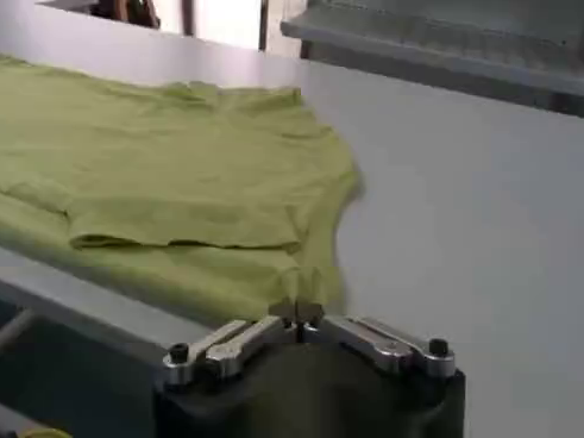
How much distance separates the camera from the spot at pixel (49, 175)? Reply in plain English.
Depth: 13.4 inches.
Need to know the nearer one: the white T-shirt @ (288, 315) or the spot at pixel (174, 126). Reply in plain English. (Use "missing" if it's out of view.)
missing
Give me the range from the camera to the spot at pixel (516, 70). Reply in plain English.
The depth is 41.2 inches.
